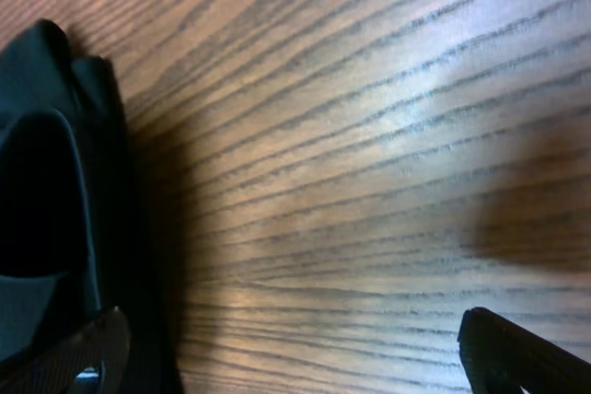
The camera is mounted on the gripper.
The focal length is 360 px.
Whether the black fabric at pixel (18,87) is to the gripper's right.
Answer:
No
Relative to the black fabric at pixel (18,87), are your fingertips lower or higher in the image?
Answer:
Lower
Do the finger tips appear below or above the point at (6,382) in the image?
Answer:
Above
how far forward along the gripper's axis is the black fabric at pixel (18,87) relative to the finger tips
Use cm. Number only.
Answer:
11.3
